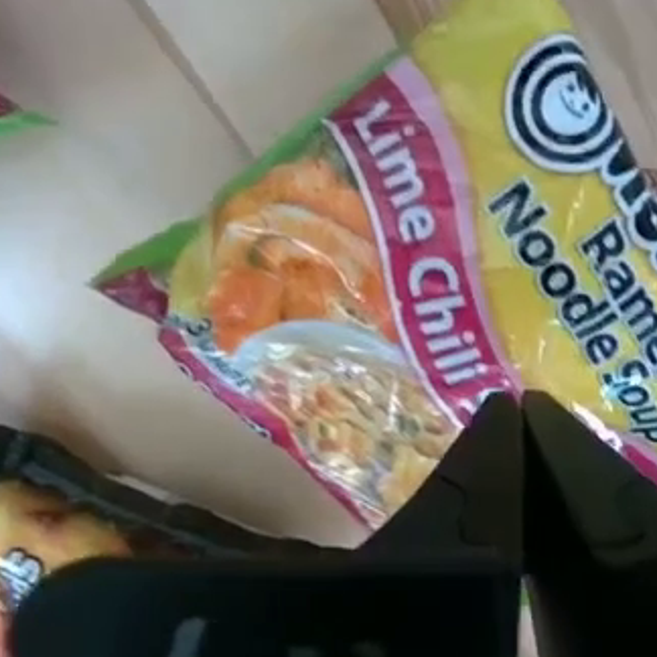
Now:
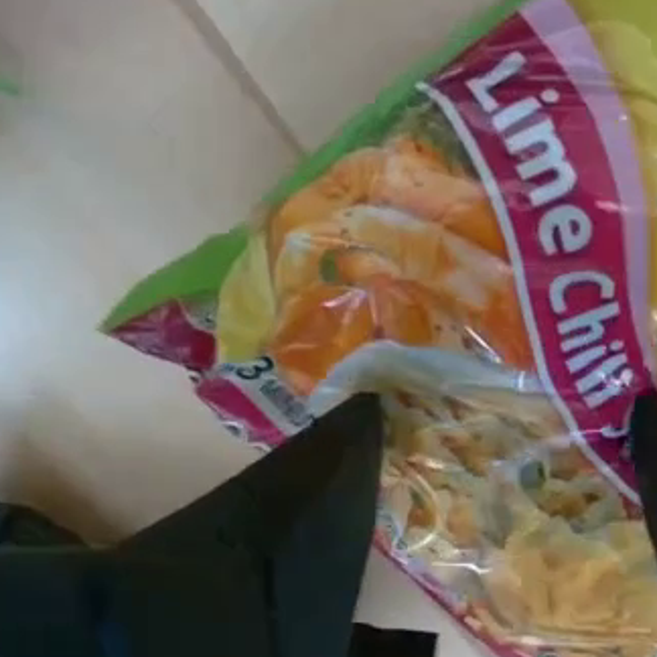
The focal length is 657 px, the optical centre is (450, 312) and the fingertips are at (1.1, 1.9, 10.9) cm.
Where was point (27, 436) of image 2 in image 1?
[49, 385]
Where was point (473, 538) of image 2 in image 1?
[369, 461]
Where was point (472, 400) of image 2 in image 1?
[358, 362]
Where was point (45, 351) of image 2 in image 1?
[63, 318]
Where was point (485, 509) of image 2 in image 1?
[377, 444]
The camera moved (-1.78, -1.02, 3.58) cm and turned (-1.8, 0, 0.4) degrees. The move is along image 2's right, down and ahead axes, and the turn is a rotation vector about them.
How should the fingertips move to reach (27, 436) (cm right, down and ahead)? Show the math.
In image 1: (49, 385)
Lens distortion: small
With the camera's turn undone = (49, 385) rotated by (1.8, 0, -0.4) degrees = (51, 367)
Disparity in y = 367 - 436 = -69 px
Pixels from centre = 367 - 312 = 55 px
Depth = (focal length * move down - pixels from centre * move ahead) / disparity = (657 * (-1.02) - 55 * 3.58) / (-69) = (-670.14 - 196.9) / (-69) = -867.04 / (-69) = 12.6 cm
Right of the camera = (x - centre x) * depth / focal length = (27 - 450) * 12.6 / 657 = -8.1 cm
Down from the camera = (y - centre y) * depth / focal length = (436 - 312) * 12.6 / 657 = 2.4 cm
From the fingertips = (right, down, depth) - fingertips = (-8.1, 2.4, 12.6) - (1.1, 1.9, 10.9) = (-9.2, 0.5, 1.7) cm
Between the fingers? no
